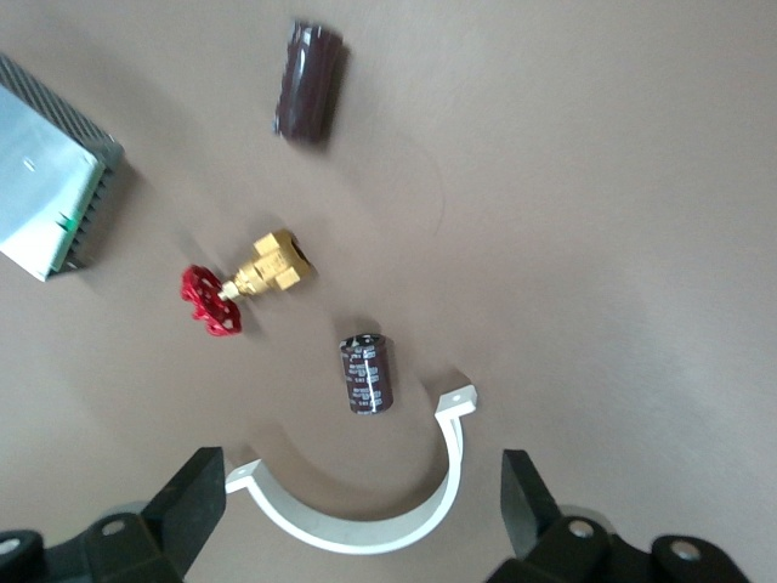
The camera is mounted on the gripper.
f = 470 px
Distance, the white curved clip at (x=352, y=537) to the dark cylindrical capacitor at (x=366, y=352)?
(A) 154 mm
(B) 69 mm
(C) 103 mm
(A) 154 mm
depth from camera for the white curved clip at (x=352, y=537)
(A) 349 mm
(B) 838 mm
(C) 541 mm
(A) 349 mm
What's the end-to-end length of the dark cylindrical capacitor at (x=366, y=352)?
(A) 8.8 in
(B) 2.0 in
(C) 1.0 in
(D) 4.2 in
(B) 2.0 in
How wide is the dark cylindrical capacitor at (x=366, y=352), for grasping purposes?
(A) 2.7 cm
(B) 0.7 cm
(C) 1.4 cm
(A) 2.7 cm
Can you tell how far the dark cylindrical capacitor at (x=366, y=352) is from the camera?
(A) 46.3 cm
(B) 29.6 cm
(B) 29.6 cm
